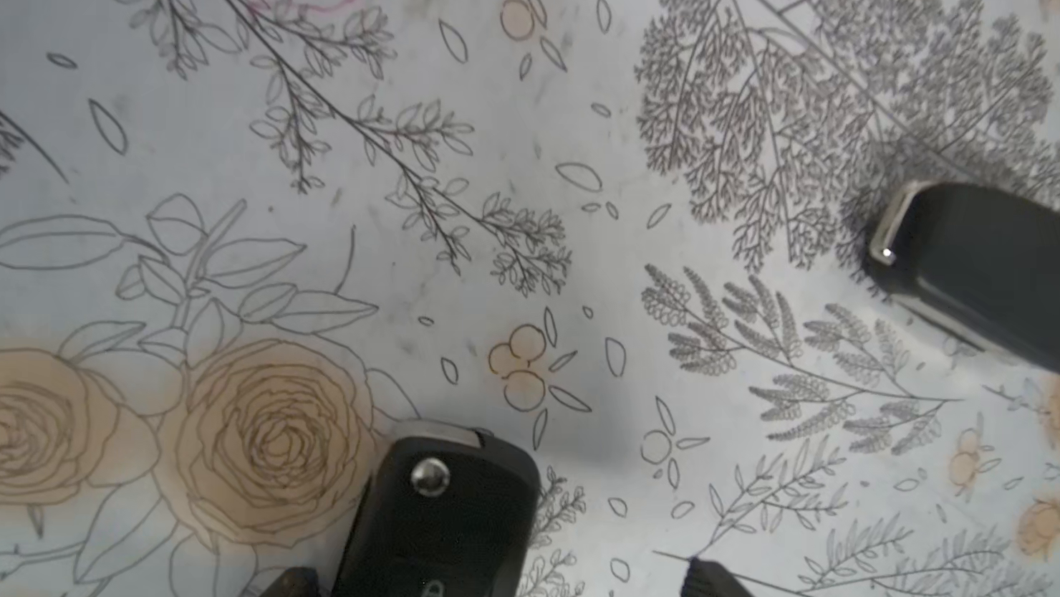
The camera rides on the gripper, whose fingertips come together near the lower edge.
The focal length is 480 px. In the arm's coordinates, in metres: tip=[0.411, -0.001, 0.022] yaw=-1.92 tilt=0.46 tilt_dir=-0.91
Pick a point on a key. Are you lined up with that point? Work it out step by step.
Key: pixel (438, 570)
Spot straight below the gripper: (494, 584)
Gap right in the image ≈ -0.012 m
Gap up in the image ≈ 0.009 m
Image right, in the arm's axes = (cos(yaw), sin(yaw)) = (cos(-1.92), sin(-1.92)) = (-0.342, -0.940)
Image up, in the arm's axes = (-sin(yaw), cos(yaw)) = (0.940, -0.342)
Move = gap right · image right + gap up · image up = -0.012 · (-0.342, -0.940) + 0.009 · (0.940, -0.342) = (0.013, 0.008) m
Goal = tip + move = (0.411, -0.001) + (0.013, 0.008) = (0.424, 0.007) m
Length of the move = √(0.013² + 0.008²) = 0.015 m
Lined up (within 0.02 m)? 0.015 < 0.02, so yes
